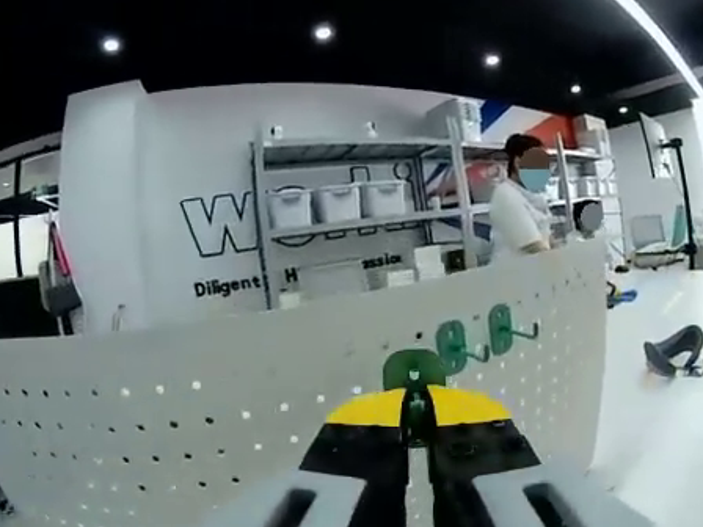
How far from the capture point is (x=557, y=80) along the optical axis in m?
3.17

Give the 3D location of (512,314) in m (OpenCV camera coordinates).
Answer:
(0.136, 0.046, 0.259)

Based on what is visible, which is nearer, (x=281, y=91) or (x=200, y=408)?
(x=200, y=408)

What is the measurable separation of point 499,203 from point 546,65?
292.6 centimetres

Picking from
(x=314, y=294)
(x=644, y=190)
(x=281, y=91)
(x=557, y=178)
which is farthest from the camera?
(x=644, y=190)

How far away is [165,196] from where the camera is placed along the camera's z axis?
2268 mm

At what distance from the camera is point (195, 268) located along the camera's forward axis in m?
2.37

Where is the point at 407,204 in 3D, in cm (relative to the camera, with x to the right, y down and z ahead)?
(50.1, -53.3, 294.6)

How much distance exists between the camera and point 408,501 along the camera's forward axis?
231 mm

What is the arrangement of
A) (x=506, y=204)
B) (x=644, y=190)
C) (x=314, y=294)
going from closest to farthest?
1. (x=506, y=204)
2. (x=314, y=294)
3. (x=644, y=190)

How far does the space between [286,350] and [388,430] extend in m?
0.13

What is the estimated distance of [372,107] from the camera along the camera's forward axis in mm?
2834

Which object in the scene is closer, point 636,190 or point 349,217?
point 349,217

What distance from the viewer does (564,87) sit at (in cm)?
327.6

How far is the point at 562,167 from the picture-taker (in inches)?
110.36

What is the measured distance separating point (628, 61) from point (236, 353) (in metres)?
4.80

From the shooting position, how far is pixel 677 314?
694 mm

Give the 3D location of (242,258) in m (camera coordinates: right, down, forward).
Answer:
(-0.855, -0.030, 2.497)

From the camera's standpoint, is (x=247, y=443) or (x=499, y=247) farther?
(x=499, y=247)

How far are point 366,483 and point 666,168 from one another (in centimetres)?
216.9

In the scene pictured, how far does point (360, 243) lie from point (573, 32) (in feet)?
9.98

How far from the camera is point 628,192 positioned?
3669 mm

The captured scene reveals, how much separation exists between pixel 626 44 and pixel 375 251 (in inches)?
145.42
